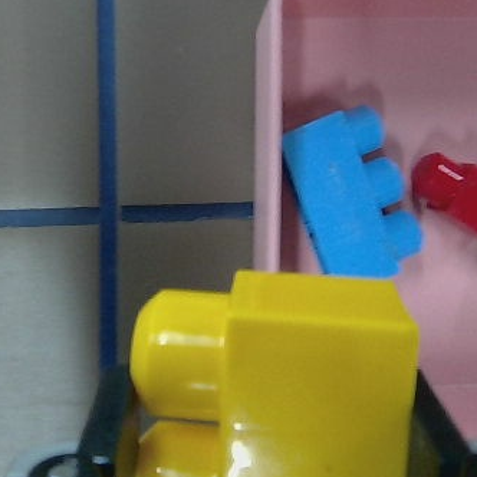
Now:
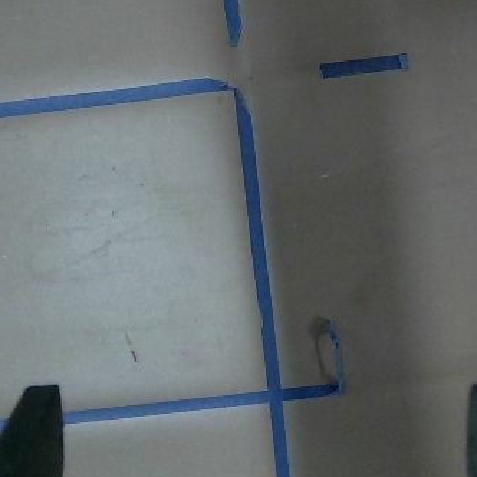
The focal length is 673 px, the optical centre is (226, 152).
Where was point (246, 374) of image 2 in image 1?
out of view
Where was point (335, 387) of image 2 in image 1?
out of view
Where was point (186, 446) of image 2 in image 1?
out of view
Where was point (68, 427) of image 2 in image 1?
out of view
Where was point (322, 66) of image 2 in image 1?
out of view
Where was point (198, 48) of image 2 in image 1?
out of view
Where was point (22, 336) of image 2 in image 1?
out of view
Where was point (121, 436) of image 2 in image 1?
out of view
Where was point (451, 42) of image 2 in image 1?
out of view
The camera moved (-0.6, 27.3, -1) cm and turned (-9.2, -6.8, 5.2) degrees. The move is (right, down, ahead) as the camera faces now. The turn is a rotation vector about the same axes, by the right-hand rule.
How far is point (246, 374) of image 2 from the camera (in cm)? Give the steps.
Same point in image 1: out of view, so can't triangulate
Depth by eye ≈ 52.4 cm
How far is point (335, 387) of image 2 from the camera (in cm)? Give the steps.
Same point in image 1: out of view, so can't triangulate
Depth by eye ≈ 52.5 cm
